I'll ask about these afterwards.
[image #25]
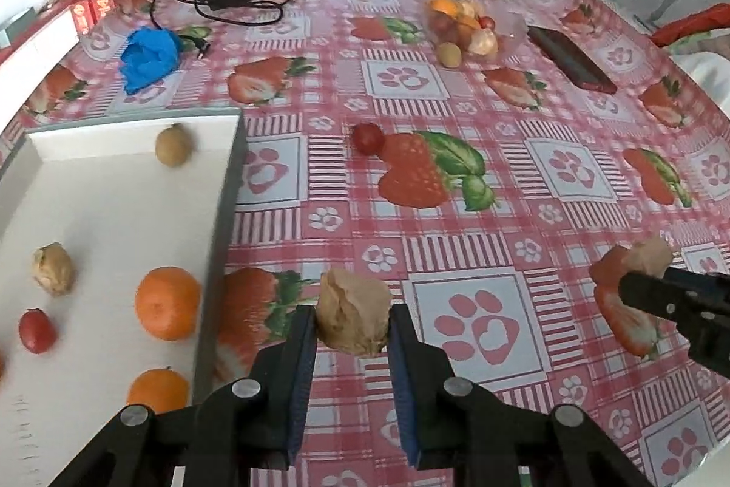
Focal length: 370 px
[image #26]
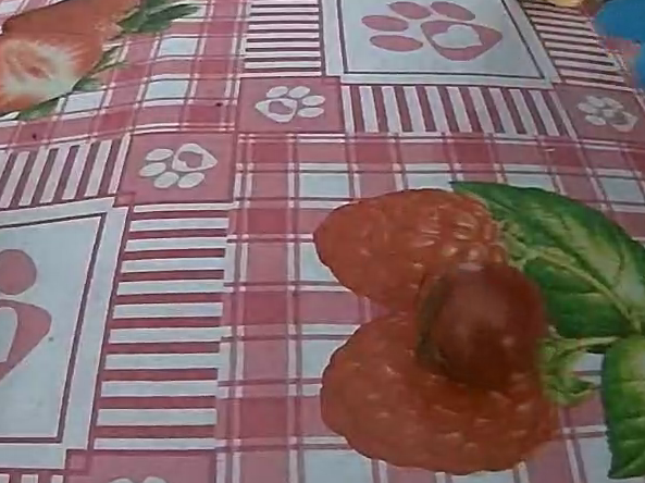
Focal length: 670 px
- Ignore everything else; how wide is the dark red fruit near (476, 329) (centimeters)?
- around 2.7 cm
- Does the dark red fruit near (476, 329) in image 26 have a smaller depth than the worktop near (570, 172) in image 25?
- yes
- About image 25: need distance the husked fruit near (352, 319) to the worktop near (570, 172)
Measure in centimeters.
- around 25.2 cm
